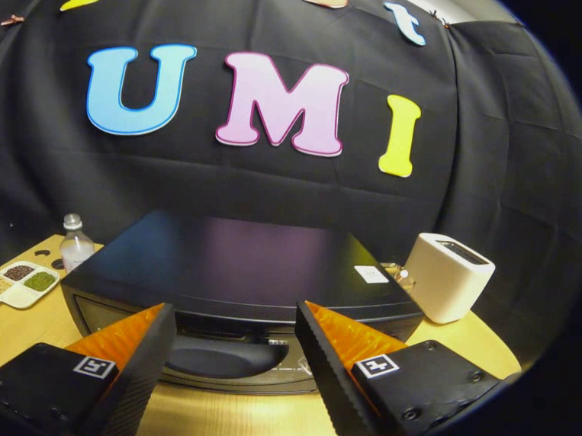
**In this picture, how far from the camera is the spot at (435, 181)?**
Close to 86.3 centimeters.

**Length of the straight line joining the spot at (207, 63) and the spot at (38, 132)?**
Roughly 55.3 centimeters in a straight line.

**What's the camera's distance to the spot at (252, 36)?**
Roughly 53.0 centimeters.

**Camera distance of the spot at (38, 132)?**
Roughly 38.7 centimeters from the viewpoint.

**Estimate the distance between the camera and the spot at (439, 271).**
Depth: 46.6 centimeters.

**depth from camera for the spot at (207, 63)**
Depth: 52.9 centimeters.

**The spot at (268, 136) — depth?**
It's roughly 64.5 centimeters from the lens.

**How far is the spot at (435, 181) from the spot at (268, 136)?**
Best guess: 68.1 centimeters.

